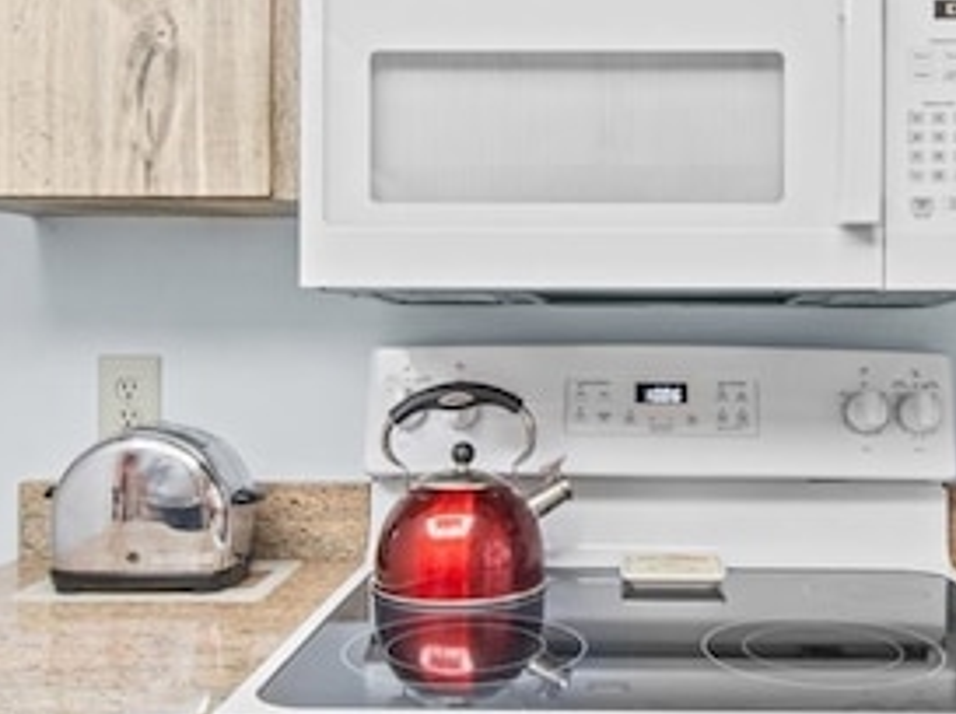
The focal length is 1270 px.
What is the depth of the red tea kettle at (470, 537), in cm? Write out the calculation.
Edge pixels: (480, 381), (460, 694)
Real span: about 32.5 cm
Apparent span = sqrt((480 - 460)^2 + (694 - 381)^2) = 314 px
Distance = focal length * real span / apparent span = 1270 * 32.5 / 314 = 131.4 cm
